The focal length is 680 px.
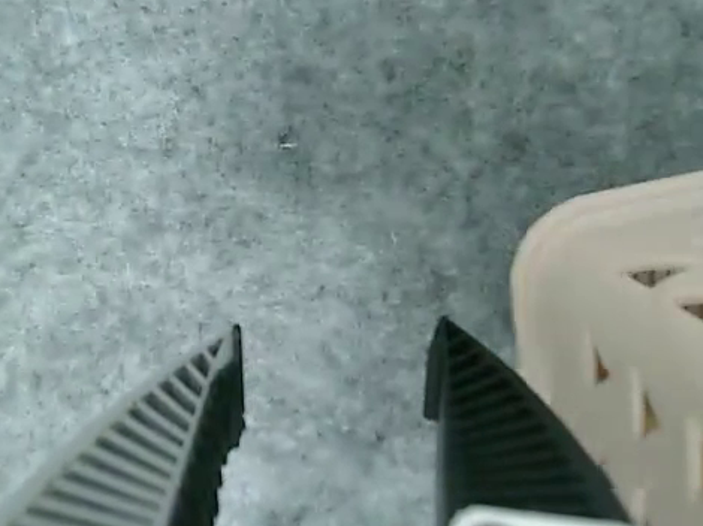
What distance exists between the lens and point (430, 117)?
0.456ft

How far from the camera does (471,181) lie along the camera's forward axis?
0.473ft

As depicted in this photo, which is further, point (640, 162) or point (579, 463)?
point (640, 162)

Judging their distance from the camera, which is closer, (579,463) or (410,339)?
(579,463)

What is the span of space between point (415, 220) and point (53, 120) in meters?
0.077

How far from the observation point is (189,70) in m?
0.132

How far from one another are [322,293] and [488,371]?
0.047 m

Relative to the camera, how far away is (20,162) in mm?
132

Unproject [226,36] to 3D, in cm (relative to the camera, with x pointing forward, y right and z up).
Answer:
(13.1, -2.5, 4.5)

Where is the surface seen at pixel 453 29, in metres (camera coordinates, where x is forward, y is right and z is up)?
(0.134, 0.020, 0.046)

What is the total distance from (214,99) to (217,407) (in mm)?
62

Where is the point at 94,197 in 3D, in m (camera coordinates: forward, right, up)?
(0.138, -0.053, 0.013)

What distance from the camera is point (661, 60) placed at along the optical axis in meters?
0.137

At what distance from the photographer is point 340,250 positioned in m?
0.147

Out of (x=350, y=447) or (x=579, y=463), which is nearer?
(x=579, y=463)

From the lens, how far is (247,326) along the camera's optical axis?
0.151 m

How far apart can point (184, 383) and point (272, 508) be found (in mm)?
71

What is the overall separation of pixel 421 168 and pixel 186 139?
4.9 cm

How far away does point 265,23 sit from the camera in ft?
0.428

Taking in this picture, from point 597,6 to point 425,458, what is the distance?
104mm

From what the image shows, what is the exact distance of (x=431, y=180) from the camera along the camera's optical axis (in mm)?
144
